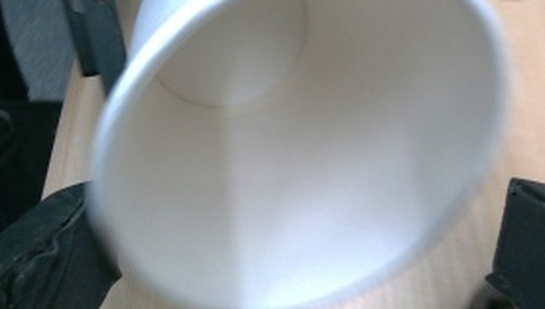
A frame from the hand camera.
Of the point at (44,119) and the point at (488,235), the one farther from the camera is the point at (44,119).
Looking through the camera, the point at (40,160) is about 35.2 cm away.
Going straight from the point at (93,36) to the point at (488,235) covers 20.9 cm.
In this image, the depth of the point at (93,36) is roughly 11.6 cm.
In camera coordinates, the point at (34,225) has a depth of 6.8 cm.
